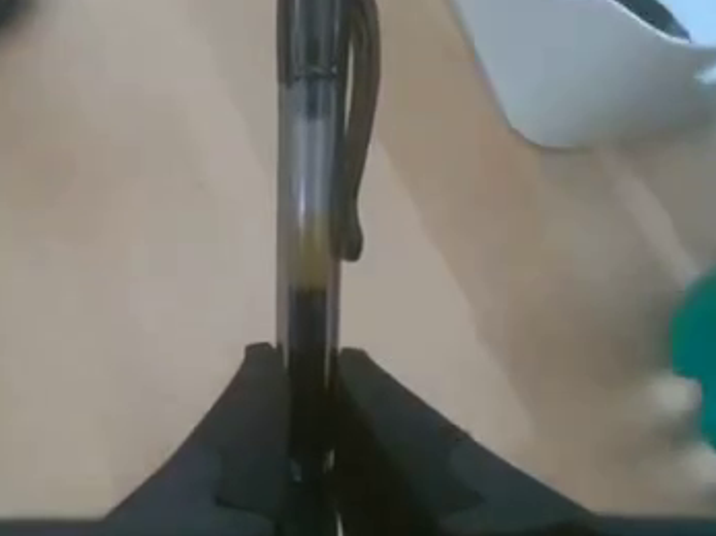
Operator: I need to know: is the thin black plastic pen at (x=304, y=182) nearer the camera than the surface at (x=428, y=198) is?
Robot: Yes
Operator: From this vantage point, how far off is the surface at (x=700, y=281)? Tell me briefly.
Robot: 11.0 inches or so.
Operator: For this image, determine the depth of the surface at (x=197, y=112). Answer in a sentence.
Robot: I'd say 9.8 inches.
Operator: What's the depth of the surface at (x=207, y=7) in this frame? Tell me briefly.
Robot: Depth: 10.3 inches.
Operator: distance between the thin black plastic pen at (x=304, y=182) and the surface at (x=648, y=132)? Tell me briefly.
Robot: Somewhere around 9.2 inches.
